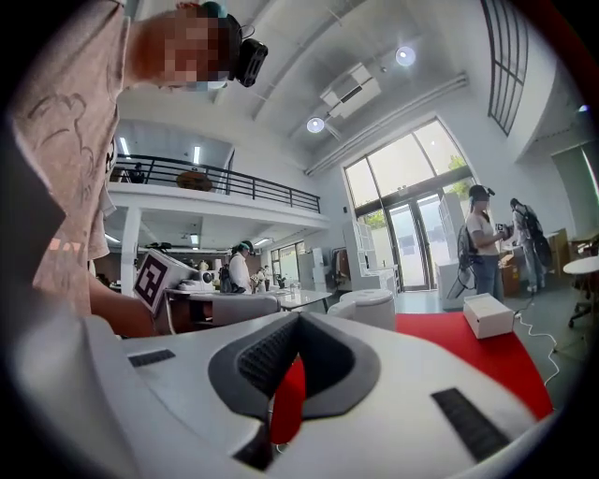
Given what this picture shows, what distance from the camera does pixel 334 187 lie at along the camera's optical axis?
14.670 feet

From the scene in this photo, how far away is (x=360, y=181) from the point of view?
4.243 meters

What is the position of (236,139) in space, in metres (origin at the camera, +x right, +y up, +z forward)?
(-1.843, 2.815, 3.354)

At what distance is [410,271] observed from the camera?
3000 mm

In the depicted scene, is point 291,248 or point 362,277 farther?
point 291,248

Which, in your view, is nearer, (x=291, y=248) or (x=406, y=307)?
(x=406, y=307)

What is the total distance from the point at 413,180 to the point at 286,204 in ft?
11.843

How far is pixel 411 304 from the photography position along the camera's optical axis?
2.164 meters

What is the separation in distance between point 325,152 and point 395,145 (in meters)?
2.345

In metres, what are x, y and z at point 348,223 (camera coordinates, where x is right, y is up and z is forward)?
(0.996, 0.313, 2.843)

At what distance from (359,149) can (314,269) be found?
4.004m

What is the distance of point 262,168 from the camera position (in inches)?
154.82

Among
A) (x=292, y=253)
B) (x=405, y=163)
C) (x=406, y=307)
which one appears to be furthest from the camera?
(x=292, y=253)

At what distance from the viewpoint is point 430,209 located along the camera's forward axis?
271.4 centimetres

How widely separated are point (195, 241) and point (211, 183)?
2115 millimetres

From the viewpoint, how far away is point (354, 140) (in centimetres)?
364.0

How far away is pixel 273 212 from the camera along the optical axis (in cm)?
343.1

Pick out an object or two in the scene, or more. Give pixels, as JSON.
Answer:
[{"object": "kettle", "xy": [367, 307]}, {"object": "white box", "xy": [490, 314]}]
